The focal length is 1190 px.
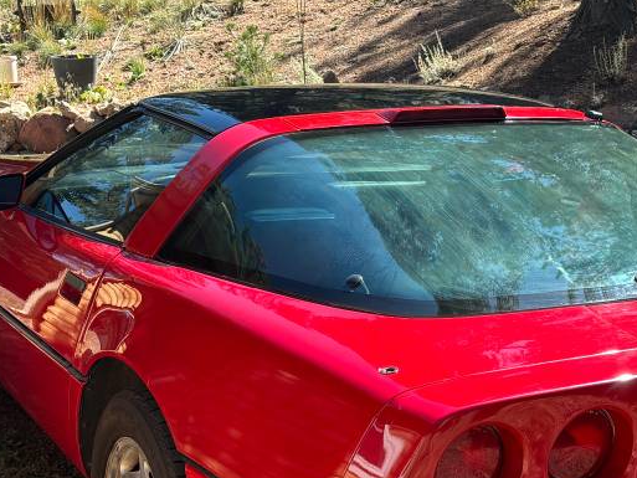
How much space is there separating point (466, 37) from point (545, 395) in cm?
1026

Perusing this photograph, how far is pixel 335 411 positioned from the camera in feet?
7.29

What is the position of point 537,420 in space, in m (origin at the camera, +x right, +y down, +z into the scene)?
(0.39, 0.33, 2.11)

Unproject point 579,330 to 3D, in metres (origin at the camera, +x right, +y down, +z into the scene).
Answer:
(0.53, 0.19, 2.38)

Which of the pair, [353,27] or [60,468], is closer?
[60,468]

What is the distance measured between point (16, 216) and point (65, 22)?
1376 centimetres

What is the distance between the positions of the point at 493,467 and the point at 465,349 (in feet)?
0.80

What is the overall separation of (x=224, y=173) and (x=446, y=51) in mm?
8953

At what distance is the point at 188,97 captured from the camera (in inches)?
152

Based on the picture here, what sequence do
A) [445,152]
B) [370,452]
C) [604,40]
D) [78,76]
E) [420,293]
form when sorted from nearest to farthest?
[370,452]
[420,293]
[445,152]
[604,40]
[78,76]

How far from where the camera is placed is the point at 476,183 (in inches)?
120

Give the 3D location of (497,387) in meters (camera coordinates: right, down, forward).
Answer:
(0.32, 0.27, 2.11)

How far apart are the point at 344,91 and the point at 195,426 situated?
1517mm

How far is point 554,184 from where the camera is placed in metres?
3.11

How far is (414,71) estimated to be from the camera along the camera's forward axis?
38.2 feet

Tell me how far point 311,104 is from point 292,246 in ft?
2.73

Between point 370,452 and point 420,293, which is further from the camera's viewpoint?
point 420,293

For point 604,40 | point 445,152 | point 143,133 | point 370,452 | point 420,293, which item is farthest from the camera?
point 604,40

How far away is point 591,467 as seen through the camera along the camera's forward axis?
2.23m

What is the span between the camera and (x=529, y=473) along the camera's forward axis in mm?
2124

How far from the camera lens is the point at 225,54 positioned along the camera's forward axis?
14614 millimetres

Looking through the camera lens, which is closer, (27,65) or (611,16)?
(611,16)

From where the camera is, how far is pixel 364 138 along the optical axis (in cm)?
325
